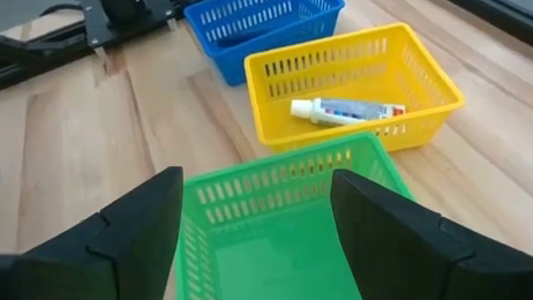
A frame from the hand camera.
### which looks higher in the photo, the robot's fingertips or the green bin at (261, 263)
The robot's fingertips.

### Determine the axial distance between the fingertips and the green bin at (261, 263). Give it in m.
0.123 m.

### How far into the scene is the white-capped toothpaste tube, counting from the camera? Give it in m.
0.340 m.

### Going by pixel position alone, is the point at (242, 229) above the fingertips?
No.

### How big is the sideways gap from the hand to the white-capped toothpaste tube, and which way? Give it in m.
0.078 m right.

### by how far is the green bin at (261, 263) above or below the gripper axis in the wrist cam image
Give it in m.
0.141 m down.

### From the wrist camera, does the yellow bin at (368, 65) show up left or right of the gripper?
Right.

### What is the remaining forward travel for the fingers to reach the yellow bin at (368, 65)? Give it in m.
0.262 m.

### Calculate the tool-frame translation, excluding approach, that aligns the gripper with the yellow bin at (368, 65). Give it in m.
0.123 m right, 0.025 m down.

